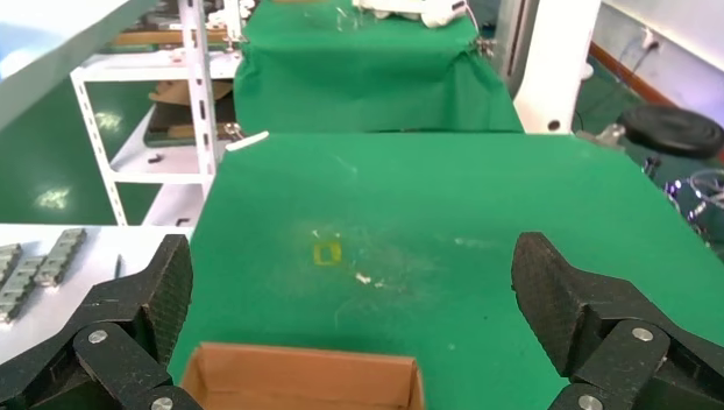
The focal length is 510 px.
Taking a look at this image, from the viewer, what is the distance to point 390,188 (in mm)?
680

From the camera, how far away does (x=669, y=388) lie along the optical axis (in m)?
0.103

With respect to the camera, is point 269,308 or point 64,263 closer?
point 269,308

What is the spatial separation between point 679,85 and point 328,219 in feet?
8.705

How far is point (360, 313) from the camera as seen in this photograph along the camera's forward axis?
50.0 cm

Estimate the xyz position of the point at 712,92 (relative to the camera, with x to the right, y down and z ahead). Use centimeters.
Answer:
(158.5, -50.9, 245.1)

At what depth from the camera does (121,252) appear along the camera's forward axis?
2.352ft

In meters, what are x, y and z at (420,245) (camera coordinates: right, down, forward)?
(0.066, 0.046, 0.589)

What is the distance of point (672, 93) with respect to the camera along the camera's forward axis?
106.17 inches

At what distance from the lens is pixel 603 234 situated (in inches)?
24.49

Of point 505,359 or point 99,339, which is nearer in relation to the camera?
point 99,339

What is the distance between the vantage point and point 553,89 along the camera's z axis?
178.0 cm

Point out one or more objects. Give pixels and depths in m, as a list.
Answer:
- box (304, 390): 0.415 m

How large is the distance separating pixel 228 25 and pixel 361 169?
0.821 m

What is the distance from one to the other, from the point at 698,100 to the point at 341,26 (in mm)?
2053

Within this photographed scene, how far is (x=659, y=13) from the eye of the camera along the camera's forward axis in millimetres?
2765

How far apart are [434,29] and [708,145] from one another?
97.1 centimetres

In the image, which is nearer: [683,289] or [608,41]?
[683,289]
